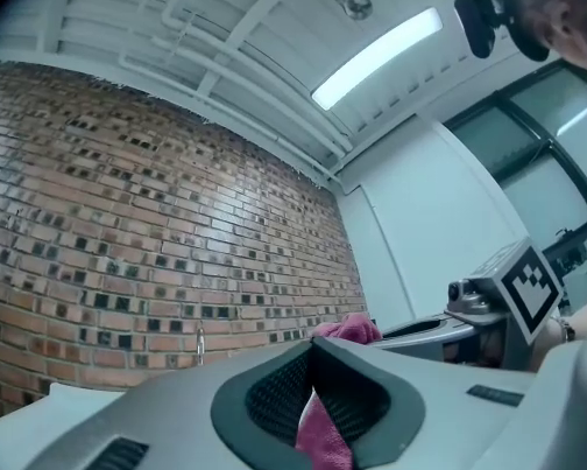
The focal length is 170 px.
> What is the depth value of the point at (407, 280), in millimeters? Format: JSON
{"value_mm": 1264}
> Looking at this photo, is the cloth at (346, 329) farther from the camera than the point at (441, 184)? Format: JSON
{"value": false}
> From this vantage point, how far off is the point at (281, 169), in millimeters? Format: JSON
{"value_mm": 1599}
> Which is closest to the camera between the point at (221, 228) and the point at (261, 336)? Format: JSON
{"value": "point at (261, 336)"}
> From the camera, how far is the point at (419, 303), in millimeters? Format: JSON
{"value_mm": 1124}
